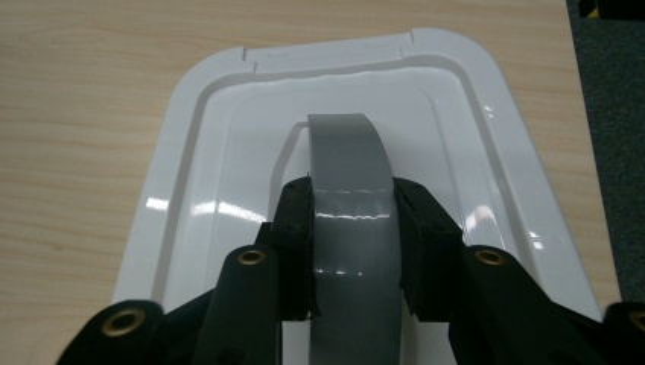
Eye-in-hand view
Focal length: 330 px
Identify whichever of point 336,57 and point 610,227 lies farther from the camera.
point 610,227
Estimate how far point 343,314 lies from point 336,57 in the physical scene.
0.144 meters
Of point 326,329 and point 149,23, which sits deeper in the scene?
point 149,23
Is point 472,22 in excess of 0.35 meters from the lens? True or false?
false
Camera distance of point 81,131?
0.189 meters
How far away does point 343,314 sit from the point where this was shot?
0.083 meters
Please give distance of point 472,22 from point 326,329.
0.198 meters
